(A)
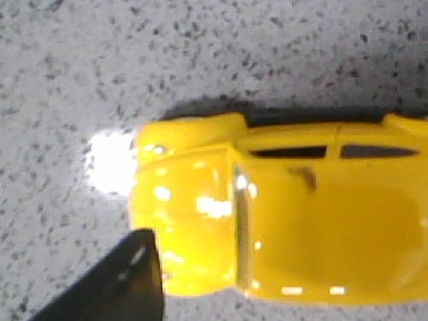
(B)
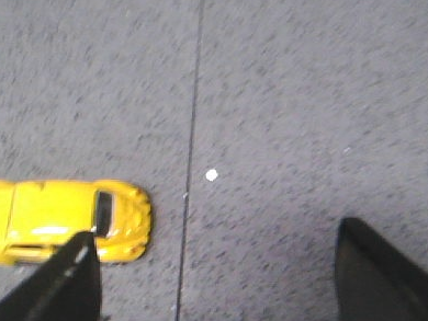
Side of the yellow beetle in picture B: left.
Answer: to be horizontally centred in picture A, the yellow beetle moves left.
